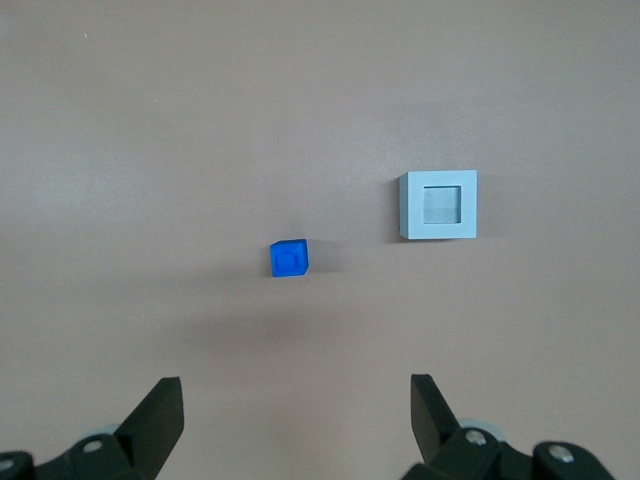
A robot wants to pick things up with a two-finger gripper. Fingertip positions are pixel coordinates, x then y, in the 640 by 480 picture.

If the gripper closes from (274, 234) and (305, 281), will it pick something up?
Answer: Yes

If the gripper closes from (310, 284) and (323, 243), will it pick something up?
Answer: No

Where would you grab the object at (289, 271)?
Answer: [[267, 260], [312, 255]]

